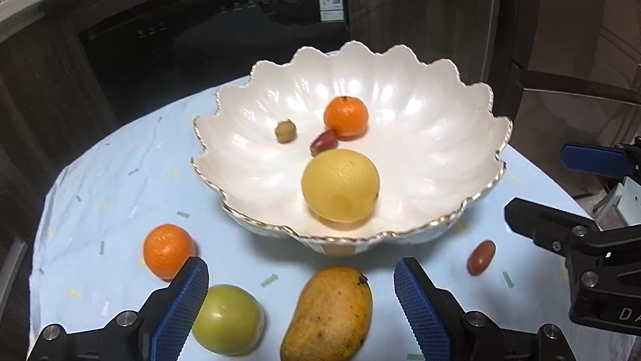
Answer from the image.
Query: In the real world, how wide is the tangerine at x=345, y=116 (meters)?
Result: 0.047 m
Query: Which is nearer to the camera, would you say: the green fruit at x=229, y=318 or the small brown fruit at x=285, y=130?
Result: The green fruit
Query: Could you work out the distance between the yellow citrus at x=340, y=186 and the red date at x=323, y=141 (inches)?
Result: 3.7 in
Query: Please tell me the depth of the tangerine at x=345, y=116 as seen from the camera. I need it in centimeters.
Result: 28.3 cm
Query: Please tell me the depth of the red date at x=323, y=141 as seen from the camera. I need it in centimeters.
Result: 28.1 cm
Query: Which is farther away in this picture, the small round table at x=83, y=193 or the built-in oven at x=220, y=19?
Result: The built-in oven
